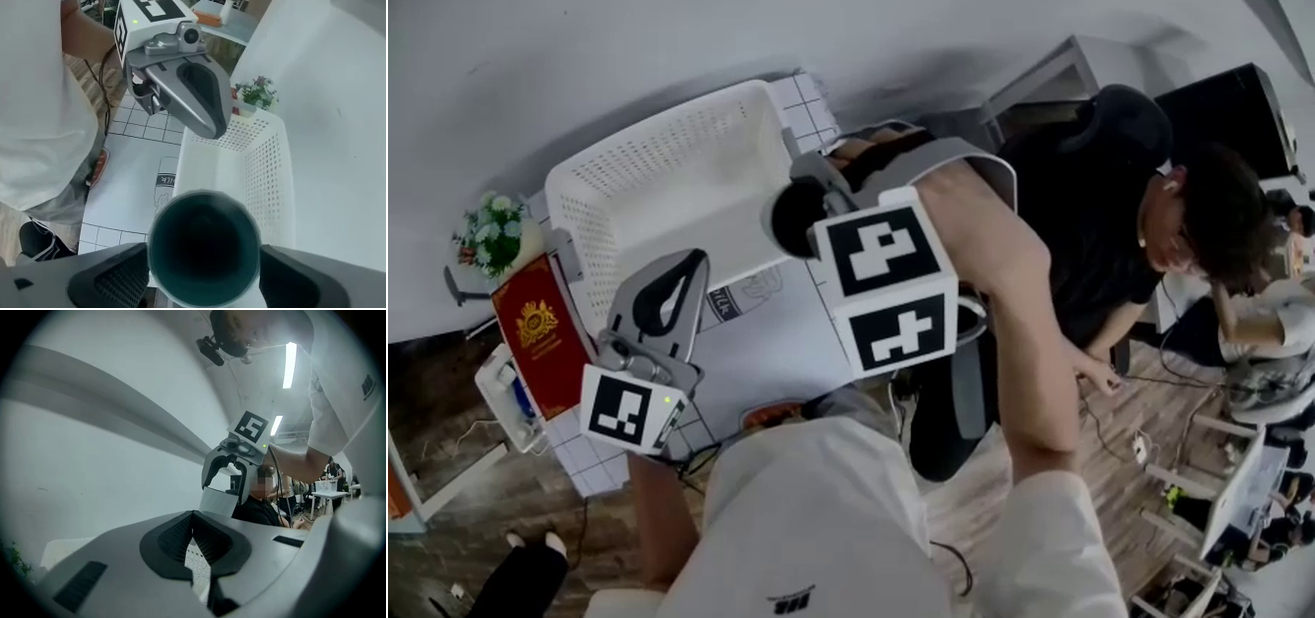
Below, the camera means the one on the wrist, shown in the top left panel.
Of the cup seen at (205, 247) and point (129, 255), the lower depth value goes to point (129, 255).
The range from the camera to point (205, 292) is three inches.
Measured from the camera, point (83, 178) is sixteen inches away.
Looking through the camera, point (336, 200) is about twelve inches away.
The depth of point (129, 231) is fifteen inches.
